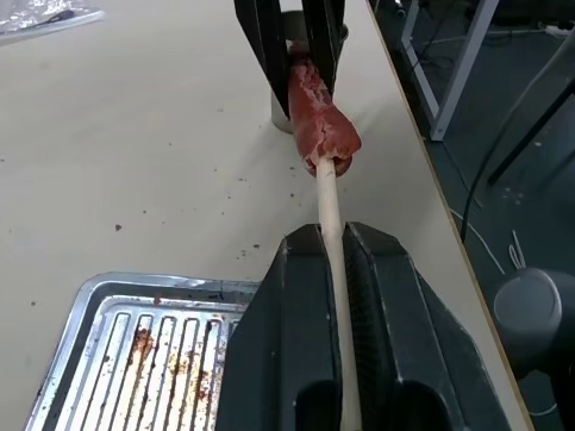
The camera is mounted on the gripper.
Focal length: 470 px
What is the depth value of the skewer at (330, 220), in cm?
Answer: The skewer at (330, 220) has a depth from the camera of 10.2 centimeters.
What's the camera's distance to the spot at (87, 310), in cm?
Answer: The distance between the lens and the spot at (87, 310) is 24.1 centimeters.
How far apart are the spot at (87, 310) and the skewer at (330, 220) in real space, point to point, in cm?
Answer: The distance of the spot at (87, 310) from the skewer at (330, 220) is about 18.4 centimeters.
How far off is the spot at (230, 286) from whoever took this picture, in cm?
Answer: Relative to the camera, the spot at (230, 286) sits at a depth of 25.1 centimeters.
